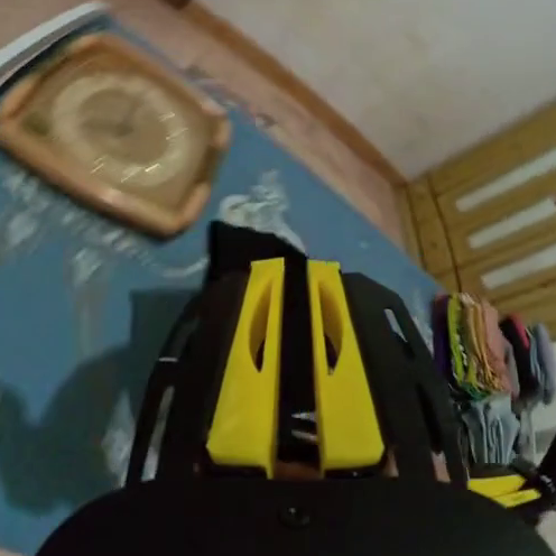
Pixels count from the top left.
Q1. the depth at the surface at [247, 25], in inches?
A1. 79.2 in, roughly.

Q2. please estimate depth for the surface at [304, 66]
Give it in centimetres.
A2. The surface at [304, 66] sits about 230.3 cm away.

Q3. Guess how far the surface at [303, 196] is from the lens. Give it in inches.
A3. Somewhere near 35.3 in.

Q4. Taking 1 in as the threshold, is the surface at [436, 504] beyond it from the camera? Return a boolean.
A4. True

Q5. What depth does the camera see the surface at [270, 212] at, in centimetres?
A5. I'd say 77.0 cm.

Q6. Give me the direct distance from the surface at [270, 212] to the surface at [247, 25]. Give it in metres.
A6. Straight line: 2.215 m.

